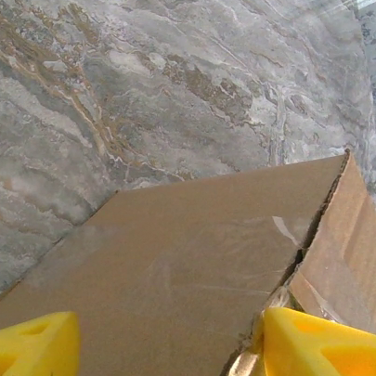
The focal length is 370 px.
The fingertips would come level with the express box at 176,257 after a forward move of 4.3 cm.
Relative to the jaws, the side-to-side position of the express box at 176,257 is 0.4 cm right.
